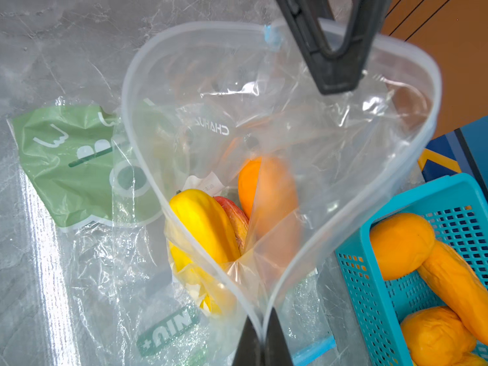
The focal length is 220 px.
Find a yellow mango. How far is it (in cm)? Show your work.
Pixel: (445, 271)
Endpoints: (452, 309), (481, 282)
Apparent span = sqrt((481 - 452)^2 + (309 - 282)^2) = 40 px
Physical span ≈ 5.9 cm
Depth = focal length * physical span / apparent span = 220 * 5.9 / 40 = 32.5 cm
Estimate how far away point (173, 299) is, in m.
0.267
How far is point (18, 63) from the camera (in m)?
0.269
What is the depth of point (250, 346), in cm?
7.1
